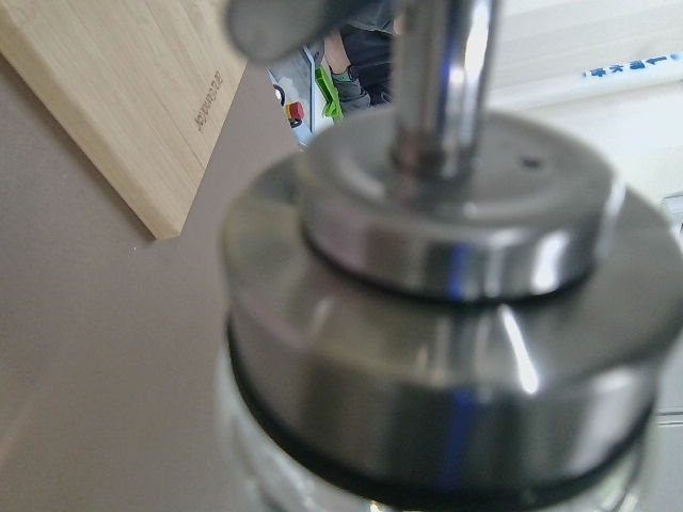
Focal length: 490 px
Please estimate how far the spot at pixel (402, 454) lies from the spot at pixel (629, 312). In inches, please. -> approx 3.0in
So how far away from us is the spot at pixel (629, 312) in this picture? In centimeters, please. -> That's 14.2cm.
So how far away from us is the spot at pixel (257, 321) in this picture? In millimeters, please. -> It's roughly 139mm from the lens.
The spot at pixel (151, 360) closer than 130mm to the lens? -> No
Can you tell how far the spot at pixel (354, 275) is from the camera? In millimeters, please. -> It's 146mm away.
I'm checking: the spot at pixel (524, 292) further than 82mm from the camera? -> Yes
